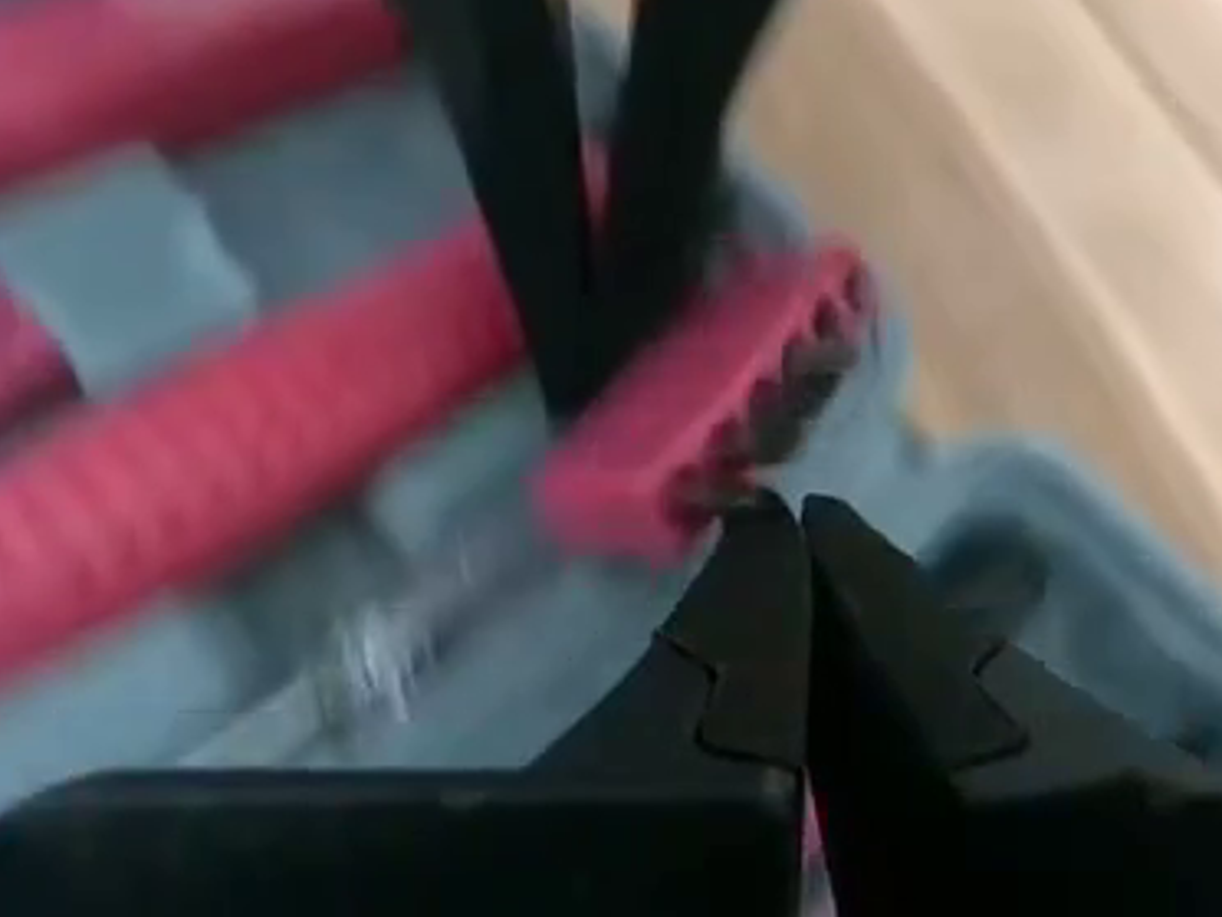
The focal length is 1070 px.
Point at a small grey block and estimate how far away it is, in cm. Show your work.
Location: (100, 244)
Endpoints: (36, 314), (200, 205)
Span in pixels = sqrt((200 - 36)**2 + (314 - 205)**2) = 197 px
Actual span ~ 2.3 cm
Depth = focal length * actual span / span in pixels = 1070 * 2.3 / 197 = 12.5 cm
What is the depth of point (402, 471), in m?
0.126
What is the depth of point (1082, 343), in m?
0.184
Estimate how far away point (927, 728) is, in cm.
6.4
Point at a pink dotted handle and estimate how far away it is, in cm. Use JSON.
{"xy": [211, 34], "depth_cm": 14.2}
